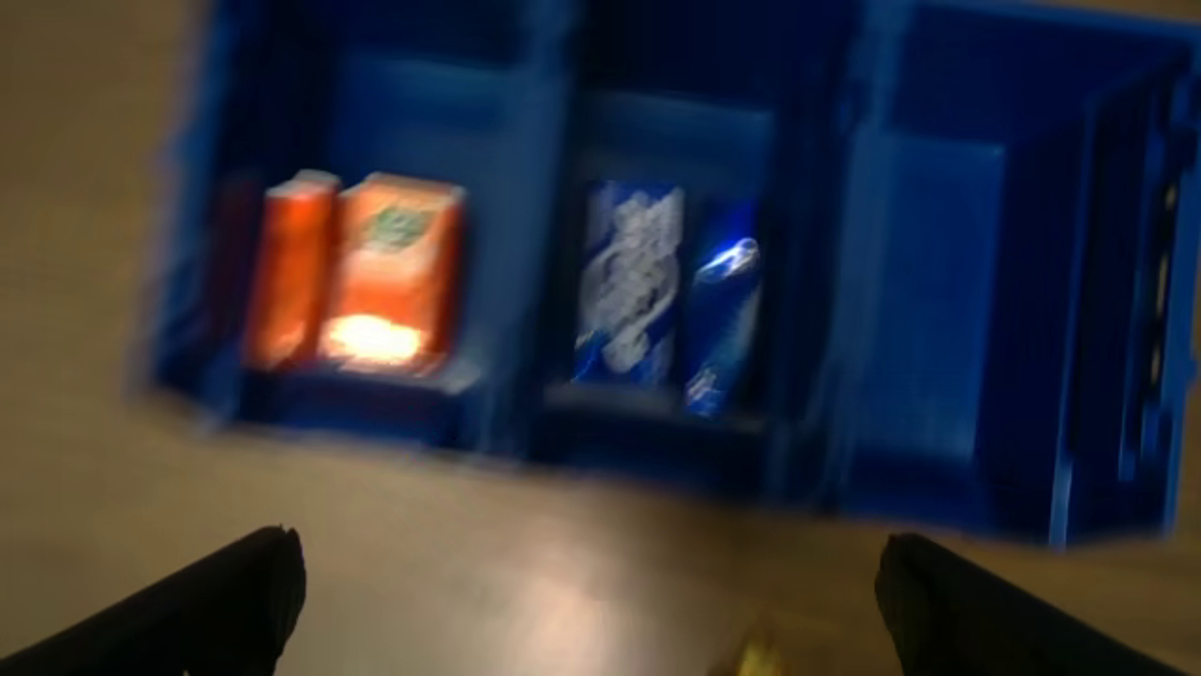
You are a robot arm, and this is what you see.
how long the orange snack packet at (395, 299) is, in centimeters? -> 6.7 cm.
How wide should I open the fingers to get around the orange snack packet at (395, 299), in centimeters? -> 4.1 cm.
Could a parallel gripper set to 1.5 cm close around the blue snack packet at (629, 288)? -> No.
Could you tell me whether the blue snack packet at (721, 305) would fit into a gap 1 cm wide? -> No.
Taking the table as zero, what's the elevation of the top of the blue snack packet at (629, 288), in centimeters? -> 2.7 cm.
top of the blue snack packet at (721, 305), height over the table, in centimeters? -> 3.4 cm.
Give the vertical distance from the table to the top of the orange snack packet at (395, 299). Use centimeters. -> 3.8 cm.
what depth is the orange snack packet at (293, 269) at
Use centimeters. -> 20.7 cm.
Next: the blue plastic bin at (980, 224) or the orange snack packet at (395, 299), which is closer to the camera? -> The orange snack packet.
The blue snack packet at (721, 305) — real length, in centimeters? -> 8.1 cm.
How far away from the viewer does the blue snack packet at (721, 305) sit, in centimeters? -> 22.9 cm.
